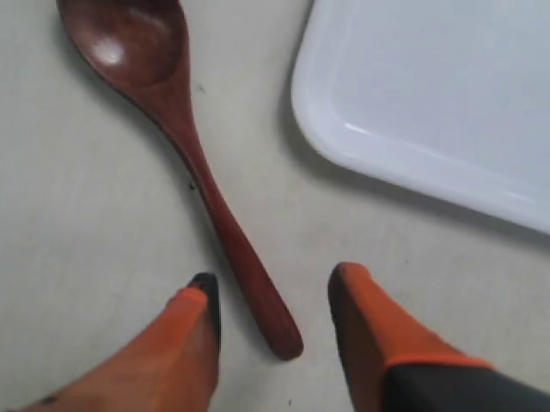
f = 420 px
Input: Need depth of the spot at x=58, y=124 from the camera. Measure in mm. Return JSON.
Output: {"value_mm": 163}
Input: Depth reading at the spot at x=423, y=342, in mm? Return JSON.
Output: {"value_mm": 79}
Input: What's the range from the camera to the spot at x=285, y=331, in mm? Return JSON.
Output: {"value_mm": 180}
Input: How far is the spot at x=374, y=184 from me, looking through this camera, in mm? Return JSON.
Output: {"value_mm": 187}
Input: How far away does the spot at x=186, y=74 sit from the point where this was shot, in mm? Return JSON.
Output: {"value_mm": 160}
Input: What distance separates the spot at x=423, y=187 from the camera, in mm? Return JSON.
Output: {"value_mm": 184}
